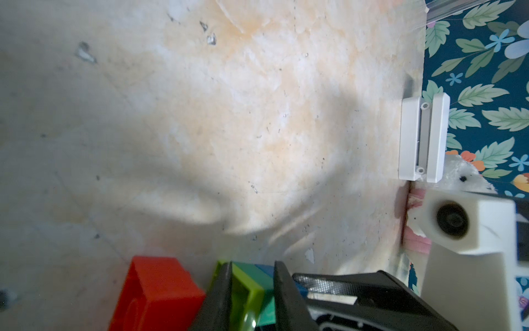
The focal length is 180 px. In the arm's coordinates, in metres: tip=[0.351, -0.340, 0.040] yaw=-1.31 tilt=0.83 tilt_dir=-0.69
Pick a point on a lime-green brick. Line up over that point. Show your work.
Lime-green brick: pixel (251, 289)
Going straight down, the gripper lands at: (243, 263)
Error right in the picture ~ -0.007 m, after correcting for the viewing angle (in raw pixels, the point is right of the landing spot)
Error up in the picture ~ -0.003 m
Picture right, in the arm's axes = (cos(yaw), sin(yaw)) = (cos(-1.31), sin(-1.31)) = (0.258, -0.966)
Picture up, in the arm's axes = (-sin(yaw), cos(yaw)) = (0.966, 0.258)
Move = error right * picture right + error up * picture up = -0.007 * (0.258, -0.966) + (-0.003) * (0.966, 0.258) = (-0.005, 0.006) m
New position = tip + move = (0.351, -0.340) + (-0.005, 0.006) = (0.346, -0.334) m
Length of the move = sqrt((-0.005)**2 + 0.006**2) = 0.008 m
Already lined up (within 0.02 m)? 0.008 < 0.02, so yes
